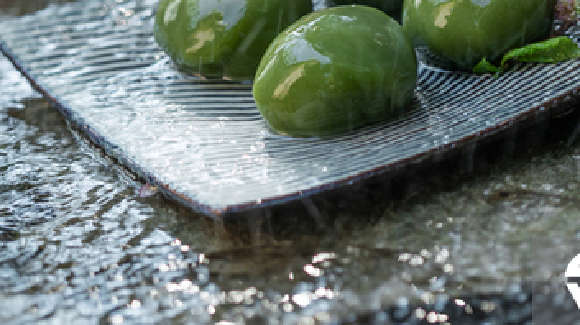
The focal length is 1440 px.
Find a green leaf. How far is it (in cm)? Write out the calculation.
Location: (544, 51)
Endpoints: (501, 59), (579, 48)
Size in the image = √((579 - 501)² + (59 - 48)²) = 79 px
True size ≈ 2.0 cm
Depth = focal length · true size / size in the image = 1440 · 2.0 / 79 = 36.5 cm
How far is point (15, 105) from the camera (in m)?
0.43
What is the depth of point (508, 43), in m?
0.38
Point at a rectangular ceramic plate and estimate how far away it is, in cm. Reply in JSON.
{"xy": [280, 168], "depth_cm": 35.7}
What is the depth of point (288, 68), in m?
0.37
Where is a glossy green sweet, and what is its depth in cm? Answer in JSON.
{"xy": [227, 15], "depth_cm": 40.0}
